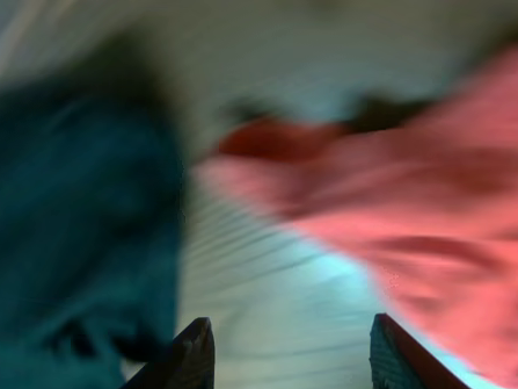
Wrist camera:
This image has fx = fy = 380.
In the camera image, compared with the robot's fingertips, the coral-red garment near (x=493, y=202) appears higher.
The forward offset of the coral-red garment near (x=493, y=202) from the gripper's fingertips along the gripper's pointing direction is 49mm.
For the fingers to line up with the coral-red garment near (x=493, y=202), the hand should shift 71mm to the right.
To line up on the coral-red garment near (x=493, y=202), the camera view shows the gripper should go up.
